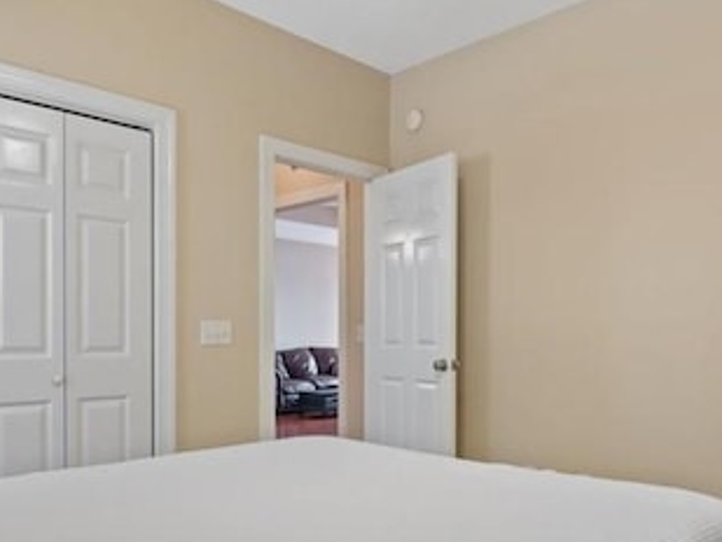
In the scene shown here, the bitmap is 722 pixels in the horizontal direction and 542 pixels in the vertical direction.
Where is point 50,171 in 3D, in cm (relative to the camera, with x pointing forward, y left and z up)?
(288, 126, 39)

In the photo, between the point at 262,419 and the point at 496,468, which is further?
the point at 262,419

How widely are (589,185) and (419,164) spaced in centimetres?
100

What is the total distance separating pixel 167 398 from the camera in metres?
3.06

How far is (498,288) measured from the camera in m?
3.55

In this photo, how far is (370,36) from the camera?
375cm

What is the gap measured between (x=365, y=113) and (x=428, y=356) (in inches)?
59.9

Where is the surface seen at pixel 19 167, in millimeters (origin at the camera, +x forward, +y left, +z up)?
(2808, 1347, 397)

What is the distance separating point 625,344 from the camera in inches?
117

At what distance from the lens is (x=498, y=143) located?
363cm

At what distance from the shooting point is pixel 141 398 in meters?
3.02

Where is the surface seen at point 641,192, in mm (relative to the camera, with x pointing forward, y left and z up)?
(3008, -1293, 350)

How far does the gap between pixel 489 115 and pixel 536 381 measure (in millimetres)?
1472

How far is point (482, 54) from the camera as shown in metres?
3.75

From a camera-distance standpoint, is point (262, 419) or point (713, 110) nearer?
point (713, 110)

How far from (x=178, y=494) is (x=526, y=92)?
109 inches

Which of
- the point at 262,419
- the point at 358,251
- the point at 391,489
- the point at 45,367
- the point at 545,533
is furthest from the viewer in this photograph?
the point at 358,251

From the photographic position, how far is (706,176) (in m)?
2.80

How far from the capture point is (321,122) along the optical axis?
3.82 m

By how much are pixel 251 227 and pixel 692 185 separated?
2.09m

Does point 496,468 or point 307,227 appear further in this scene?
point 307,227

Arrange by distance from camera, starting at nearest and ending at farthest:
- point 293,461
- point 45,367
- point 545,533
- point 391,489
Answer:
point 545,533 < point 391,489 < point 293,461 < point 45,367

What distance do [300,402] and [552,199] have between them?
473cm
